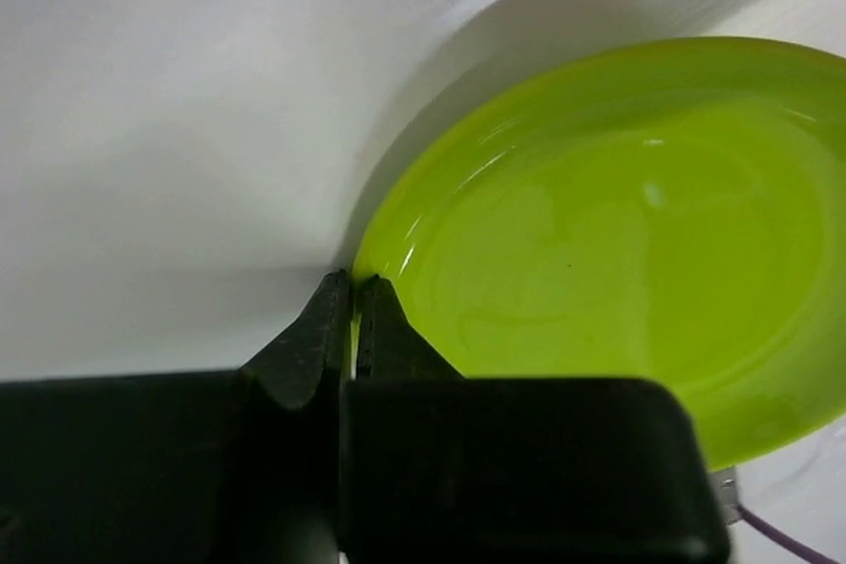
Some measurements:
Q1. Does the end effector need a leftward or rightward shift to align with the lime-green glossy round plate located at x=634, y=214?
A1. right

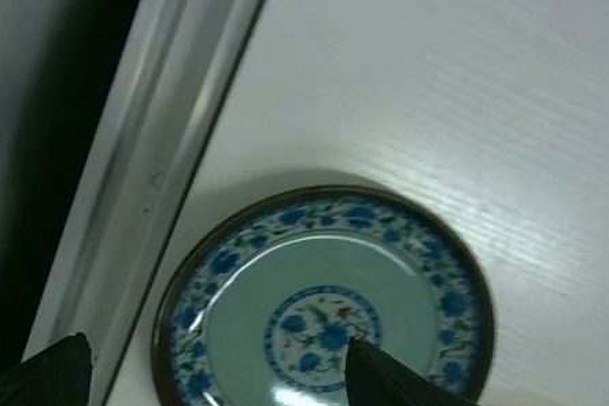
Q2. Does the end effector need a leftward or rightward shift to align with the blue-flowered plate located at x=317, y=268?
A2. right

